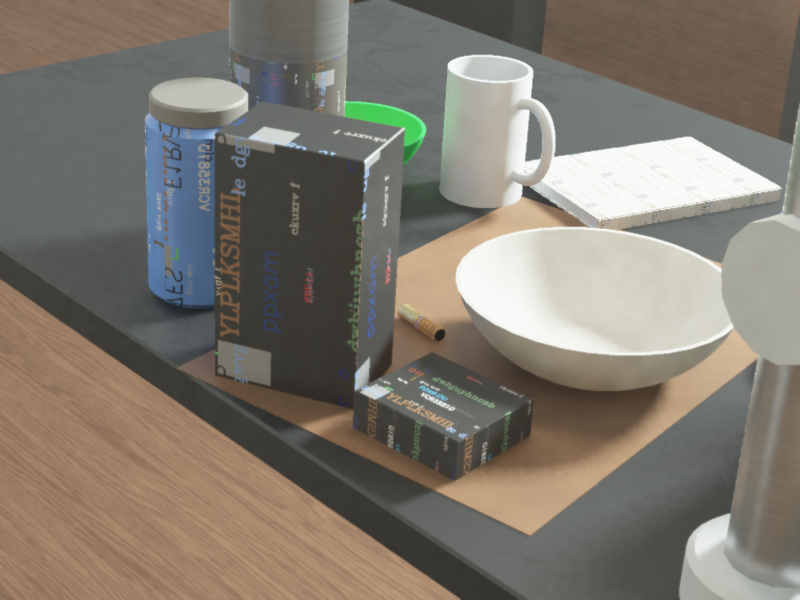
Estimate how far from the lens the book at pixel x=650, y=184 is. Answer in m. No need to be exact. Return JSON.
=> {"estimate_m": 1.3}
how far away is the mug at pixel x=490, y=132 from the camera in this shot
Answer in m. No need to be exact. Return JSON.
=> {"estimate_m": 1.3}
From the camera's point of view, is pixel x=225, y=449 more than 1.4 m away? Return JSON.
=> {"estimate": true}
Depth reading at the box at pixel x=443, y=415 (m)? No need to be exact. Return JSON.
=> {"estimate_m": 0.9}
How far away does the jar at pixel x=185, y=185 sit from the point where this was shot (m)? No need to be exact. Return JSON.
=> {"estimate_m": 1.1}
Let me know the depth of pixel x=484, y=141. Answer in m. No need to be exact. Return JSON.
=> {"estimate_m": 1.3}
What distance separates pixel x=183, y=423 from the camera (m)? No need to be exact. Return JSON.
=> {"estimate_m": 2.6}
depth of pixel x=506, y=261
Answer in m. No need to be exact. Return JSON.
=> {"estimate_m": 1.1}
